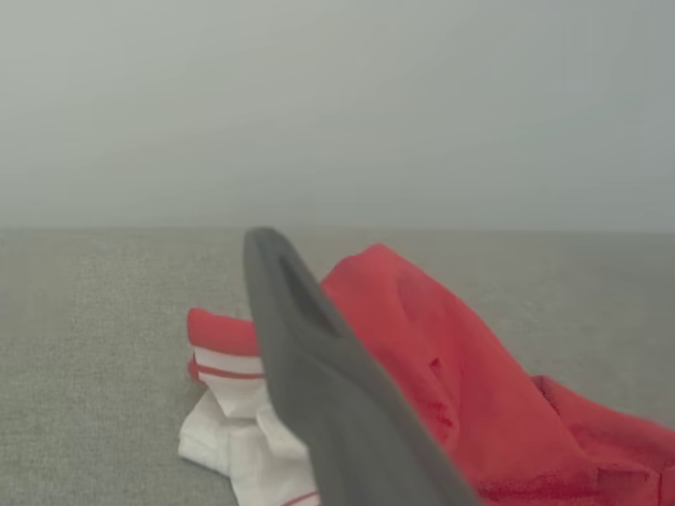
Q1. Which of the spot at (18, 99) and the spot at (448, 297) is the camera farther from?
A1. the spot at (18, 99)

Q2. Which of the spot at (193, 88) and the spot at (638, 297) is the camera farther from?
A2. the spot at (193, 88)

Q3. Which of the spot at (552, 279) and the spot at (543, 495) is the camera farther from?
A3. the spot at (552, 279)

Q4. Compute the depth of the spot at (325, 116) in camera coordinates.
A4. about 25.4 inches

